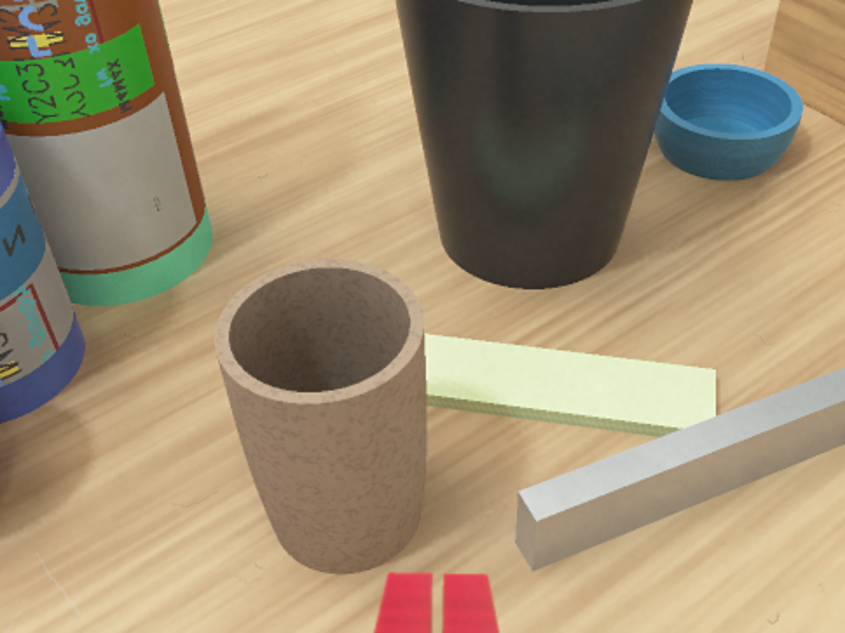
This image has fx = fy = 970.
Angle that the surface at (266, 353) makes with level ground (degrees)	89
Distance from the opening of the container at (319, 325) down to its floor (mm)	71
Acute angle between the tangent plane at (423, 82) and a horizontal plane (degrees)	82
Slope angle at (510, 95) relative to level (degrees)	83
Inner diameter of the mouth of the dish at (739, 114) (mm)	51
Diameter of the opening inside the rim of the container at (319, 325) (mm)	43
